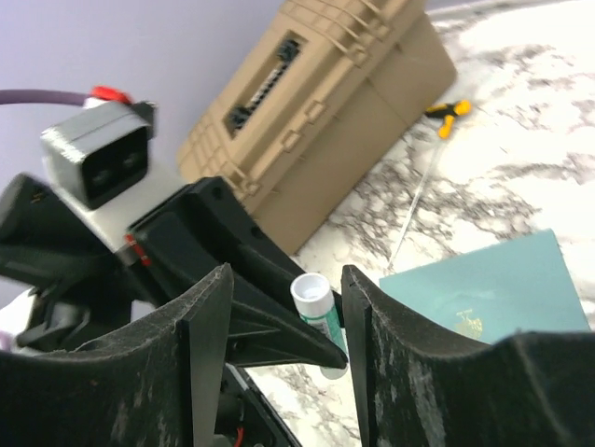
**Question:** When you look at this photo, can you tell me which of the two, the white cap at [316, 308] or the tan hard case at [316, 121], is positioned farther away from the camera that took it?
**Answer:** the tan hard case

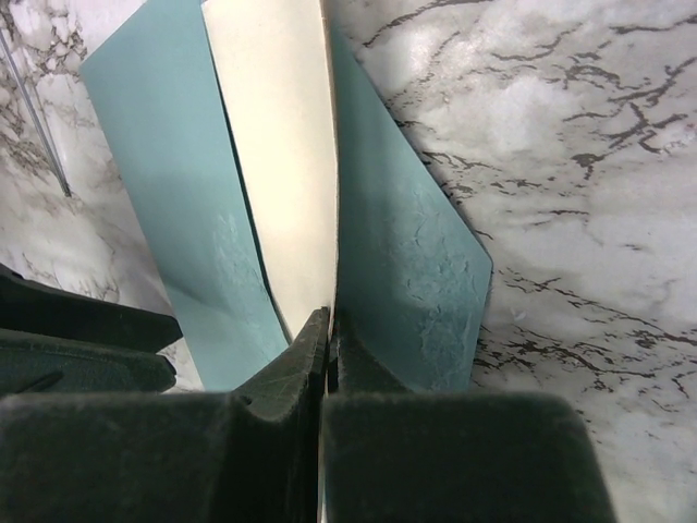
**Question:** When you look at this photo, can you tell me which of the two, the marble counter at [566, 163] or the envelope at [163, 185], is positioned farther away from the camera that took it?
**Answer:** the envelope

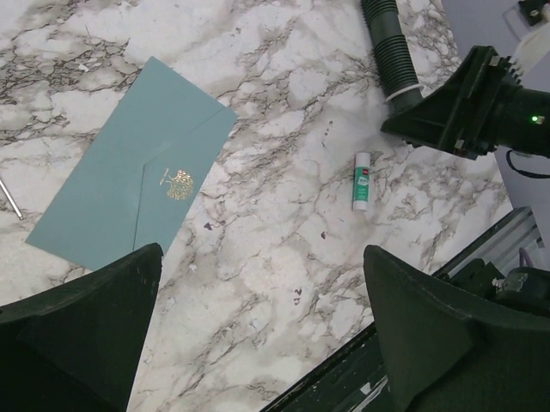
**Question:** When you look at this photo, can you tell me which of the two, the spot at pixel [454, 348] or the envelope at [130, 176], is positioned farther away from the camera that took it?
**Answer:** the envelope at [130, 176]

